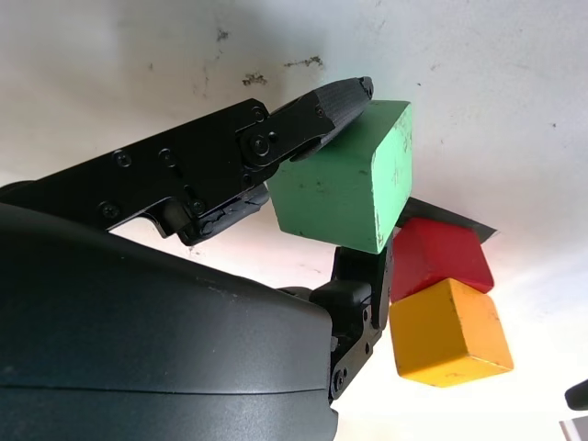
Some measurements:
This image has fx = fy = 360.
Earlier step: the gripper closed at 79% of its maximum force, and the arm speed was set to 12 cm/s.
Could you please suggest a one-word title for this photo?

Gripping

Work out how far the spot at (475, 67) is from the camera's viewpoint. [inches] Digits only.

6.6

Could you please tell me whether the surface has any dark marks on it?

Yes, there are some small dark marks on the surface.

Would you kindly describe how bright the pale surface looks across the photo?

It is unevenly lit, with very bright, washed-out areas towards the bottom and greyer areas near the top.

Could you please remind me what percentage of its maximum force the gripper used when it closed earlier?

79% of maximum force

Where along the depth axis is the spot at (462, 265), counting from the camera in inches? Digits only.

8.7

